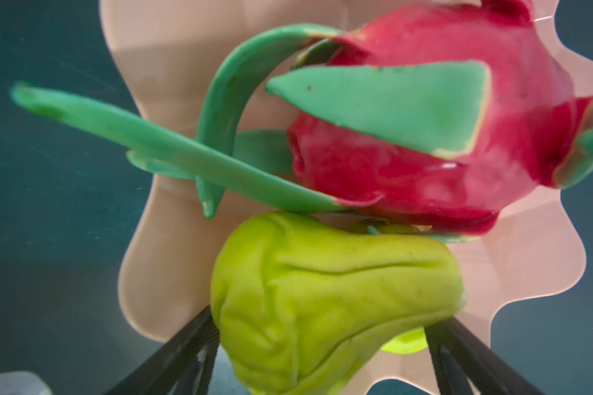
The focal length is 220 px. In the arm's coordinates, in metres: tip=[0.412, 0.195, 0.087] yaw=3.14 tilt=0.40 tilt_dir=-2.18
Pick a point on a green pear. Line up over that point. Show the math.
Green pear: pixel (332, 294)
Spot straight below the gripper: (326, 323)
Error right in the image ≈ -0.005 m, after correcting for the viewing angle (in raw pixels, the point is right of the landing spot)
Error up in the image ≈ 0.027 m
Image right, in the arm's axes = (cos(yaw), sin(yaw)) = (cos(3.14), sin(3.14)) = (-1.000, 0.002)
Image up, in the arm's axes = (-sin(yaw), cos(yaw)) = (-0.002, -1.000)
Move = error right × image right + error up × image up = -0.005 × (-1.000, 0.002) + 0.027 × (-0.002, -1.000) = (0.005, -0.027) m
Target = tip + move = (0.412, 0.195) + (0.005, -0.027) = (0.417, 0.168) m
Length of the move = √(0.005² + (-0.027)²) = 0.027 m
Lined up before the move (within 0.02 m)? 0.027 ≥ 0.02, so no
